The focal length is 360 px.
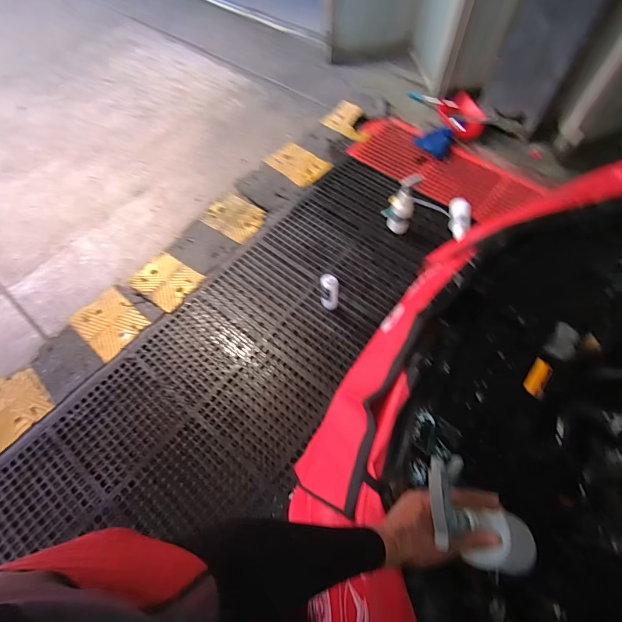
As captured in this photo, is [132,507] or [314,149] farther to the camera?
[314,149]

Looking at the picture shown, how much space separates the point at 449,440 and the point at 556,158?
2.02m

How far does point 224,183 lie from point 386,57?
1.42 metres

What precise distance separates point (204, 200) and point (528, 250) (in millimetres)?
1618

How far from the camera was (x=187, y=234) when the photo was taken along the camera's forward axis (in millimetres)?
1785

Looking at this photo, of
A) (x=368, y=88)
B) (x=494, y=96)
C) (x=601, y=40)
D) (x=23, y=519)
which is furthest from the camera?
(x=368, y=88)

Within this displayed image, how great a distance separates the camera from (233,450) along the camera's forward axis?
131.7 cm

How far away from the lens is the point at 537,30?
1754 mm

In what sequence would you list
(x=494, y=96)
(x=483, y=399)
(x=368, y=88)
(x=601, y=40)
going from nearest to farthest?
(x=483, y=399), (x=601, y=40), (x=494, y=96), (x=368, y=88)

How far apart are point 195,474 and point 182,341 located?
0.54 meters

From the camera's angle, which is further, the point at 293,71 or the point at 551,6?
the point at 293,71

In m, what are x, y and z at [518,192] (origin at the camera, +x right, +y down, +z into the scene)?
(1.090, -0.621, 1.874)

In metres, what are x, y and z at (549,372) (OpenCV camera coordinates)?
(0.474, 0.123, 0.711)

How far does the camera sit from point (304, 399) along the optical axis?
1405 millimetres

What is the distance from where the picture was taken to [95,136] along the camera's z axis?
84.53 inches

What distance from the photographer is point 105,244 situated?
1819mm

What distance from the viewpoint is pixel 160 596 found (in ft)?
0.72

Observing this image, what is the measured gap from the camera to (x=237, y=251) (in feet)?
5.71

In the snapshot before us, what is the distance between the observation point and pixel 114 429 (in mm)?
1375

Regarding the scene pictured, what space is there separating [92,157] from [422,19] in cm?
208.2

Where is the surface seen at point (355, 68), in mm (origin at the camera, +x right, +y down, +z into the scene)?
(294, -1606, 2363)

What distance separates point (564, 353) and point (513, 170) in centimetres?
168.5

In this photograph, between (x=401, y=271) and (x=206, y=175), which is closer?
(x=401, y=271)
